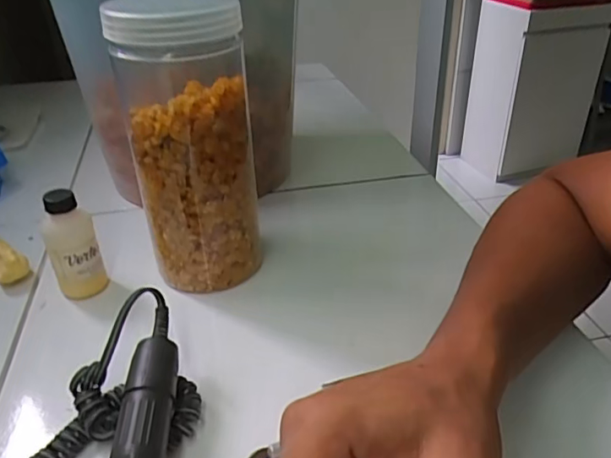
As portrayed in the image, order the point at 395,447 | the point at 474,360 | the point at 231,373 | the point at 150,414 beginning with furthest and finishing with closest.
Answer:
the point at 231,373 > the point at 150,414 > the point at 474,360 > the point at 395,447

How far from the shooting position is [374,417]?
208 millimetres

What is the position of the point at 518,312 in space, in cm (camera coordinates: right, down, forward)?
(12.1, 4.7, 29.3)

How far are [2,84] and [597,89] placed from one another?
238.5 centimetres

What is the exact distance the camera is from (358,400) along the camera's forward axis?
21.3 cm

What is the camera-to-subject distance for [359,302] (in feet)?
1.346

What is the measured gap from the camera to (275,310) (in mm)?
404

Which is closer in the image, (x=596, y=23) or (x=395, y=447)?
(x=395, y=447)

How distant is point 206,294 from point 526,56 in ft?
6.742

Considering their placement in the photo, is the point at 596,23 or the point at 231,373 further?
the point at 596,23

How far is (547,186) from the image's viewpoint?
0.395 metres

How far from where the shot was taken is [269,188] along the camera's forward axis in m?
0.567

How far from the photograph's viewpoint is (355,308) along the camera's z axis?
15.86 inches

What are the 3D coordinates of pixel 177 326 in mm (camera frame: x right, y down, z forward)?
(-96, 73, 391)

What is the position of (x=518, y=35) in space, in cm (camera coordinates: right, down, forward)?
(95.8, -87.2, 231.0)

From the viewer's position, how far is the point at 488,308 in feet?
0.942

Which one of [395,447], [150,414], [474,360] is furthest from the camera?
[150,414]

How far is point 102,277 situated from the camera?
1.393ft

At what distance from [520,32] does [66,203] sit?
2326mm

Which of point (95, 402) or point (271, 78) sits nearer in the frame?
point (95, 402)

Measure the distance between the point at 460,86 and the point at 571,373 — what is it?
8.646 feet

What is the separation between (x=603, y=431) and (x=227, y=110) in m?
0.315

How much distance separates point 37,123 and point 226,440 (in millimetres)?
610
